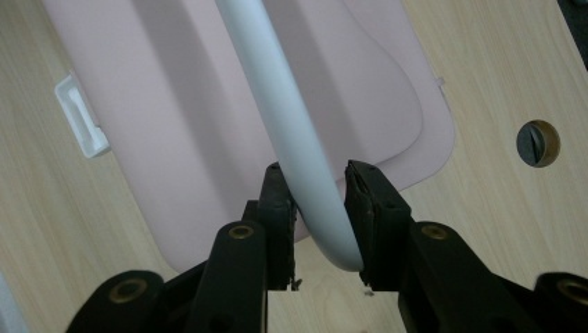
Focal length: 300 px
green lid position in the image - Green lid not found
the handle at (291,131) observed depth - 7.0 cm
depth of the lid at (194,139) - 12.3 cm
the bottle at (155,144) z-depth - Not found
